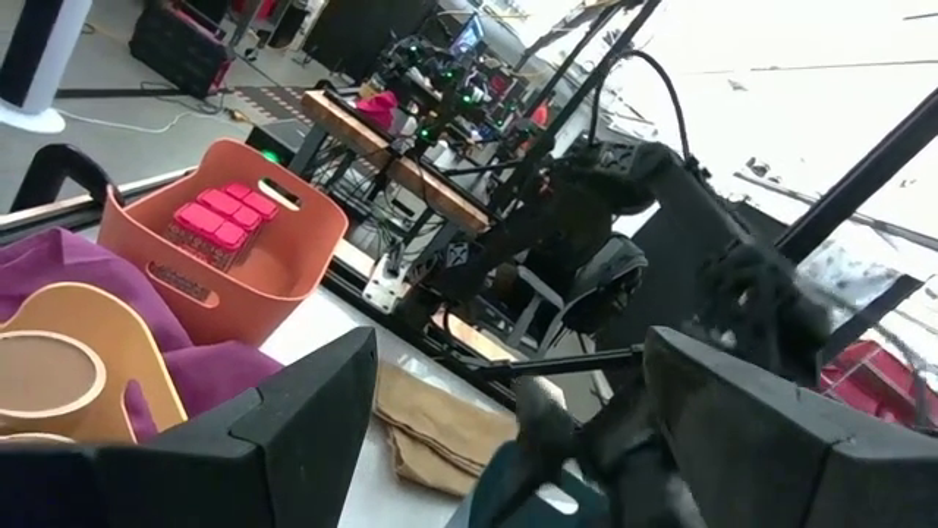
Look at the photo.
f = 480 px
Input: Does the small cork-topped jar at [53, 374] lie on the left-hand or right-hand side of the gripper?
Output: left
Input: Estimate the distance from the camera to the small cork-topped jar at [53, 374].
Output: 24.5 centimetres
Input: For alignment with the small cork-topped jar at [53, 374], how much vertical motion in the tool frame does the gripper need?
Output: 8.0 centimetres down
